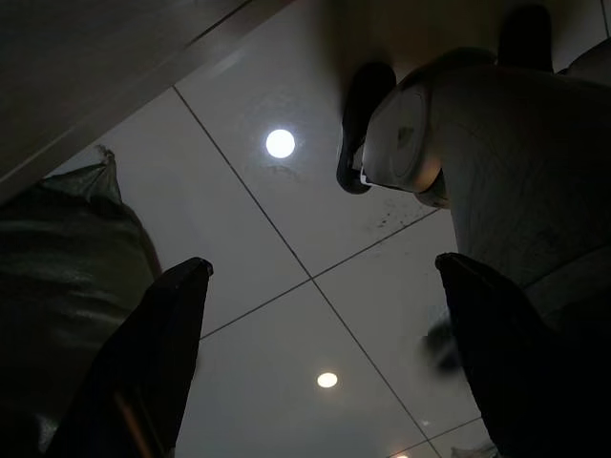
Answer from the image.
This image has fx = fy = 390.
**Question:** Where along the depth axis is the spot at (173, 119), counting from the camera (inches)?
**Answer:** approximately 22in

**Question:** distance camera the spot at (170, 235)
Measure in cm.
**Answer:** approximately 63cm

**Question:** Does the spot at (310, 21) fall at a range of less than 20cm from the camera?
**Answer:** no

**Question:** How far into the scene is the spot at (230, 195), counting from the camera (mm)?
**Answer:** approximately 617mm

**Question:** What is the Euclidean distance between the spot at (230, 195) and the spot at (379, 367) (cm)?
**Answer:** approximately 47cm

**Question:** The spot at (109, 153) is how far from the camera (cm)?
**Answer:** approximately 58cm

